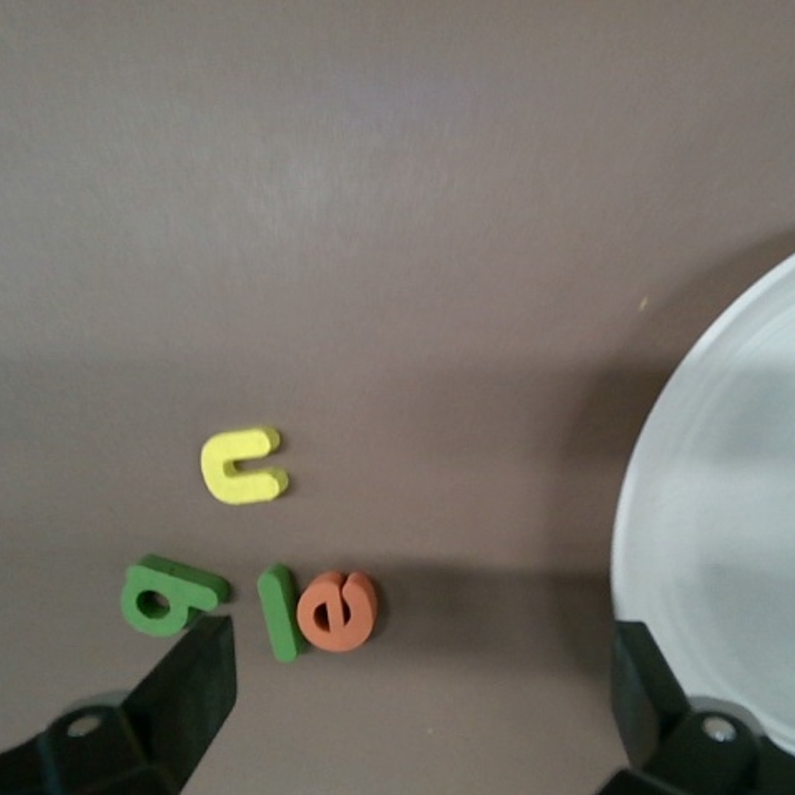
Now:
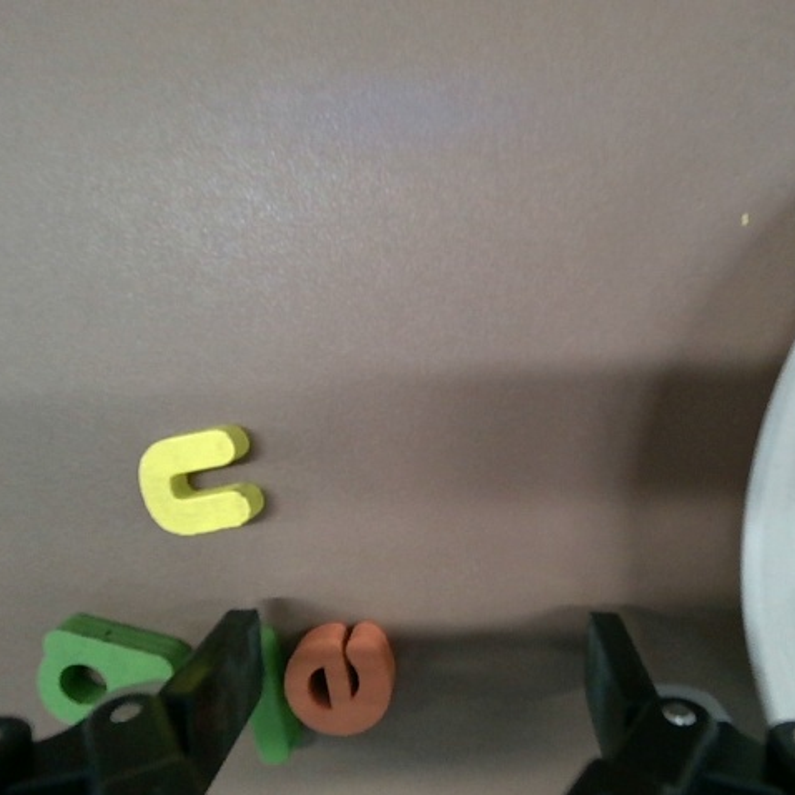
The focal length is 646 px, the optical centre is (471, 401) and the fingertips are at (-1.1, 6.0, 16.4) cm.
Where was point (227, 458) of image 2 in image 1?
[264, 451]
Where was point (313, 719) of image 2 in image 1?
[316, 638]
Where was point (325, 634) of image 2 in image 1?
[327, 579]
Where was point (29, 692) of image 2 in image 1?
[114, 608]
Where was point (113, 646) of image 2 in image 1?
[176, 579]
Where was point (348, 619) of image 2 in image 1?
[344, 567]
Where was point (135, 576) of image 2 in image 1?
[192, 530]
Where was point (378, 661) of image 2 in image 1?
[364, 599]
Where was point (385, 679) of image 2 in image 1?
[369, 613]
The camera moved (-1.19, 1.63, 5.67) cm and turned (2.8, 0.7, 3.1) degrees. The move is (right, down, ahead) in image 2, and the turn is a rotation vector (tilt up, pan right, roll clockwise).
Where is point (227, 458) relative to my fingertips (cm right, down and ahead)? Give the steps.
Same point in image 1: (264, 451)
Lens distortion: small
With the camera's turn undone = (264, 451) rotated by (-2.8, -0.7, -3.1) degrees = (258, 495)
Shift in y = 495 - 458 = 37 px
Pixels from centre = 495 - 401 = 94 px
Depth = (focal length * move down - pixels from centre * move ahead) / shift = (646 * 1.63 - 94 * 5.67) / 37 = (1052.98 - 532.98) / 37 = 520 / 37 = 14.1 cm
Right of the camera = (x - centre x) * depth / focal length = (227 - 471) * 14.1 / 646 = -5.3 cm
Down from the camera = (y - centre y) * depth / focal length = (458 - 401) * 14.1 / 646 = 1.2 cm
From the fingertips = (right, down, depth) - fingertips = (-5.3, 1.2, 14.1) - (-1.1, 6.0, 16.4) = (-4.2, -4.8, -2.3) cm
Would closing now pinch that exact spot? no
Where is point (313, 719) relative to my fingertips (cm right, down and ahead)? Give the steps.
Same point in image 1: (316, 638)
Lens distortion: small
With the camera's turn undone = (316, 638) rotated by (-2.8, -0.7, -3.1) degrees = (319, 684)
Shift in y = 684 - 719 = -35 px
Pixels from centre = 684 - 401 = 283 px
Depth = (focal length * move down - pixels from centre * move ahead) / shift = (646 * 1.63 - 283 * 5.67) / (-35) = (1052.98 - 1604.61) / (-35) = -551.63 / (-35) = 15.8 cm
Right of the camera = (x - centre x) * depth / focal length = (313 - 471) * 15.8 / 646 = -3.9 cm
Down from the camera = (y - centre y) * depth / focal length = (719 - 401) * 15.8 / 646 = 7.8 cm
From the fingertips = (right, down, depth) - fingertips = (-3.9, 7.8, 15.8) - (-1.1, 6.0, 16.4) = (-2.8, 1.8, -0.6) cm
Would closing now pinch that exact spot? maybe
